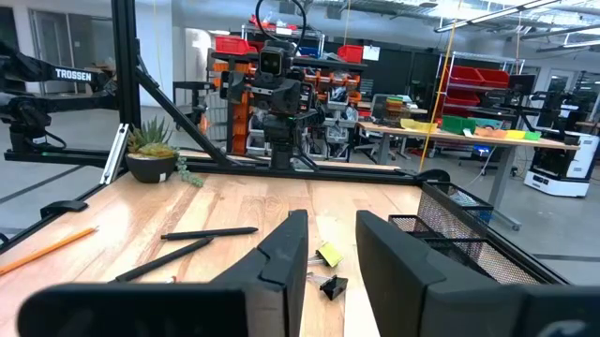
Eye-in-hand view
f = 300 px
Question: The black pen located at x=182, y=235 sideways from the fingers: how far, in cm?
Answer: left 18.9 cm

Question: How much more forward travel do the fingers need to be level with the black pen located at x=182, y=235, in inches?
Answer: 11.5 in

